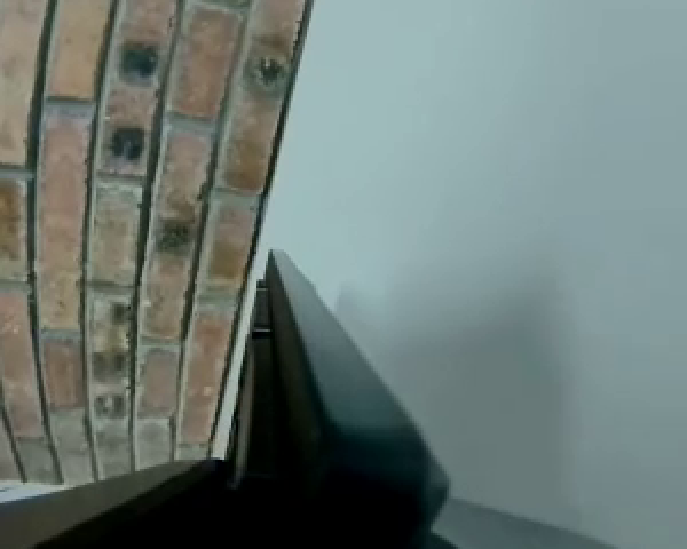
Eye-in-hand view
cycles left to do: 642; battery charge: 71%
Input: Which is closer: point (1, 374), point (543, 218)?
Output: Point (543, 218)
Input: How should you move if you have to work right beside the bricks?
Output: I should move slowly and avoid scraping against their rough surface.
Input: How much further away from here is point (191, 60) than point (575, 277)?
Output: Approx. 16.0 centimetres
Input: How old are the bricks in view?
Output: I can't tell the age of the bricks from a photo.
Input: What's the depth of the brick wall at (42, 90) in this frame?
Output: Approx. 22.5 centimetres
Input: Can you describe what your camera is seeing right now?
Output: I see a brick surface with dark spots on the left, a plain pale grey surface on the right, and a dark angular object in the lower middle.
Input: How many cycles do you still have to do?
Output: 642 cycles
